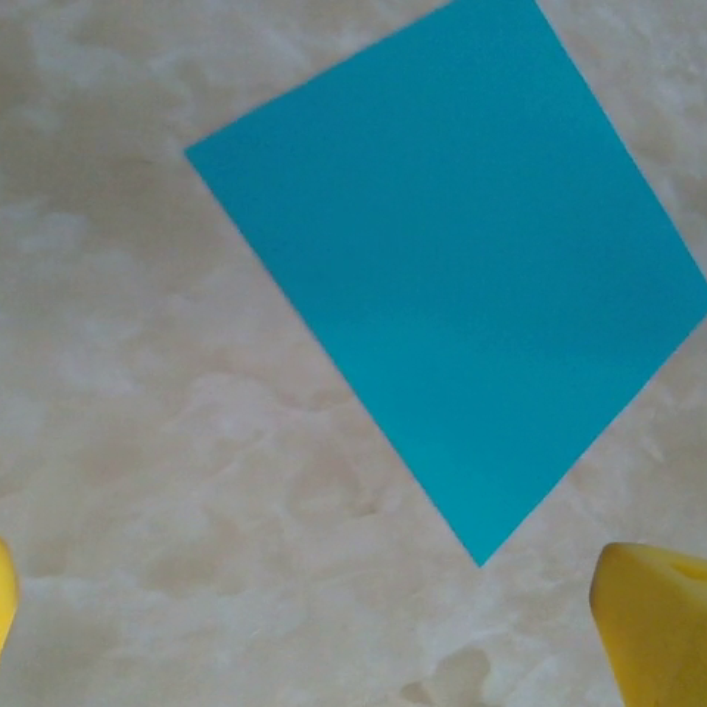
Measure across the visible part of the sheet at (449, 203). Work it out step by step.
Actual size ≈ 19.5 cm
Edges: (347, 60), (607, 425)
Size in the image = sqrt((607 - 347)^2 + (425 - 60)^2) = 448 px
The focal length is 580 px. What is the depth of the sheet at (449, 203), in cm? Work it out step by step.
Depth = focal length * actual size / size in the image = 580 * 19.5 / 448 = 25.2 cm
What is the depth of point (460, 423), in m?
0.234
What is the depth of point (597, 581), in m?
0.095
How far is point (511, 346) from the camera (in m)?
0.247
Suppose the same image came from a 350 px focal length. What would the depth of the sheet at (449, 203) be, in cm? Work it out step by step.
Depth = focal length * actual size / size in the image = 350 * 19.5 / 448 = 15.2 cm
